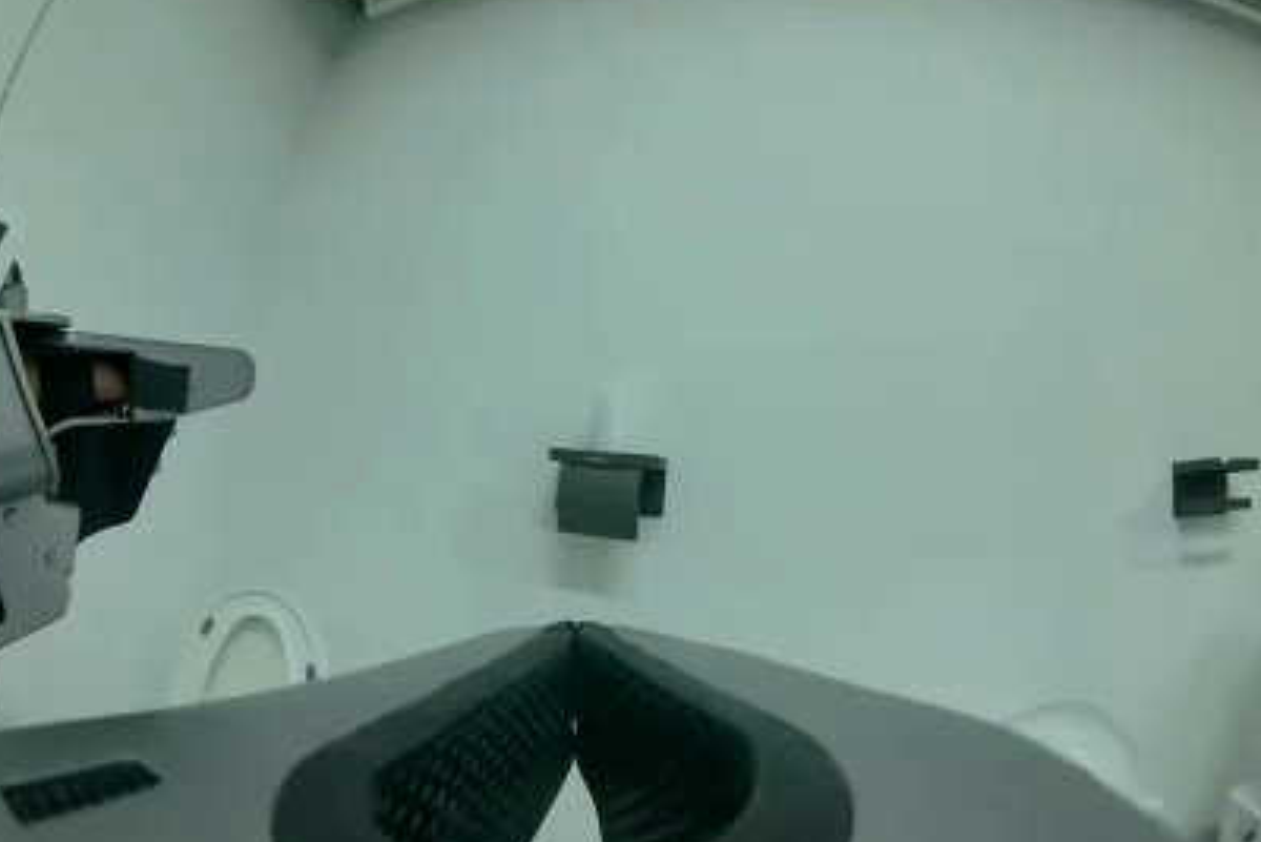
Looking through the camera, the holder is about 725 millimeters away.
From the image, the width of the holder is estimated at 181 millimeters.
